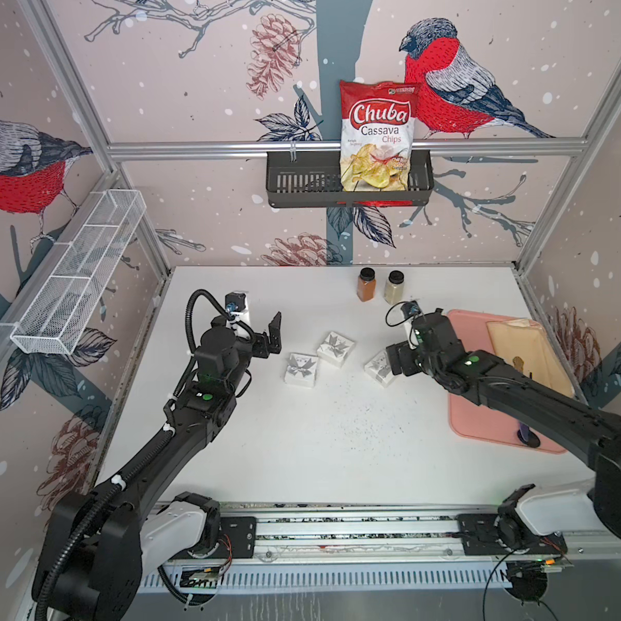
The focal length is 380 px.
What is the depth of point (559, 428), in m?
0.486
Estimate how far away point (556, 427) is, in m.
0.490
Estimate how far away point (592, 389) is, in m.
0.958
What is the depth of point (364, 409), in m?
0.921
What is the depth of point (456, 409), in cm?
91.0
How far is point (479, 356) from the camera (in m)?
0.623
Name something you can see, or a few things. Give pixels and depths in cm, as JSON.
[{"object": "orange spice jar", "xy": [366, 283], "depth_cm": 107.8}]
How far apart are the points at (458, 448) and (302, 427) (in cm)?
36.6
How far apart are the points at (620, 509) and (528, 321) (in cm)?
70.7
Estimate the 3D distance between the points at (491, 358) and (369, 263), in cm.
69.7
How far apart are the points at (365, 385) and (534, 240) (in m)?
0.708
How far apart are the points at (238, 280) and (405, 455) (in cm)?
72.5
